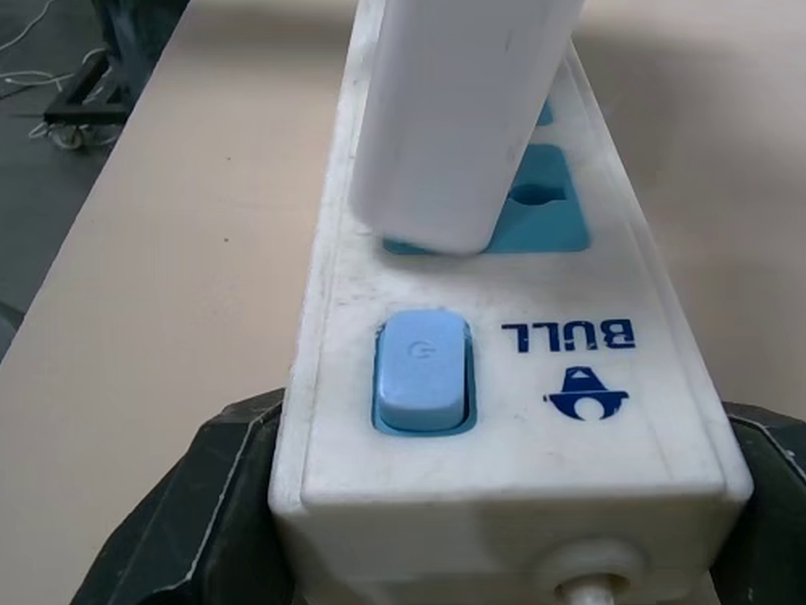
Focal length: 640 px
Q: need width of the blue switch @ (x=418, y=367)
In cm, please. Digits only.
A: 1.1
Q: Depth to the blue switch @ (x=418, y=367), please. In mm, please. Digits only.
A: 78
